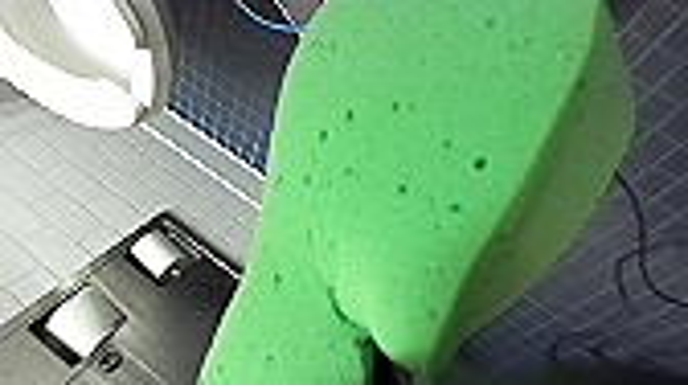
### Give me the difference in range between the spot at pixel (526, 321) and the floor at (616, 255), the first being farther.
I'd say 16.7 centimetres.

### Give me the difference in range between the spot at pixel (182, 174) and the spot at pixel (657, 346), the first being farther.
I'd say 33.4 centimetres.

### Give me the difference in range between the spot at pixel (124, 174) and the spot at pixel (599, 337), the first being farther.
I'd say 23.1 centimetres.

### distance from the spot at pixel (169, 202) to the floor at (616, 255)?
It comes to 106.6 centimetres.

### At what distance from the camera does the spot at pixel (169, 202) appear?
100.3 centimetres, roughly.

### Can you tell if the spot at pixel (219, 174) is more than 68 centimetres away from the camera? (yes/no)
yes

